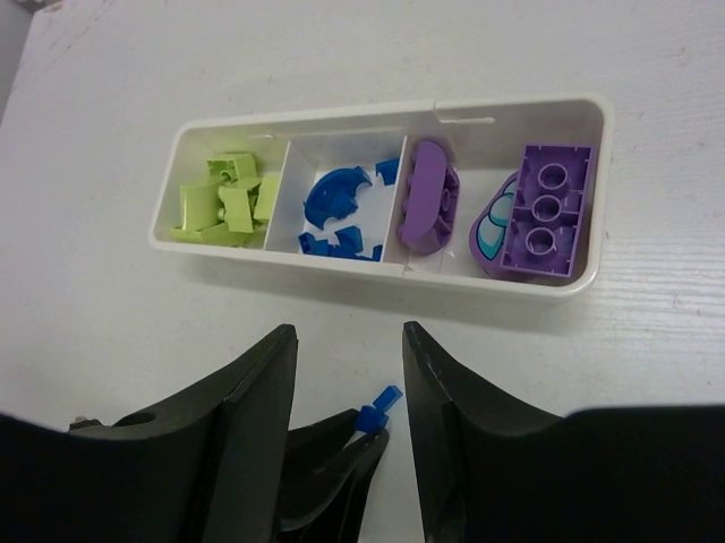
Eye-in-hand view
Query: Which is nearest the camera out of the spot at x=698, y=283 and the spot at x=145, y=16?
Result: spot at x=698, y=283
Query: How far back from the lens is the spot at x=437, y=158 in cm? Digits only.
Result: 25.7
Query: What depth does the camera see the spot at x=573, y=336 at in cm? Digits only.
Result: 24.0
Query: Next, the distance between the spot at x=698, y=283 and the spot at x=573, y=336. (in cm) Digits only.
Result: 6.4
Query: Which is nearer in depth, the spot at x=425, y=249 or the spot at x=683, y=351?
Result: spot at x=683, y=351
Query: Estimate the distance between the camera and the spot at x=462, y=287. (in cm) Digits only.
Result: 21.5
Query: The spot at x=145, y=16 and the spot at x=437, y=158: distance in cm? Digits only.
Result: 44.4
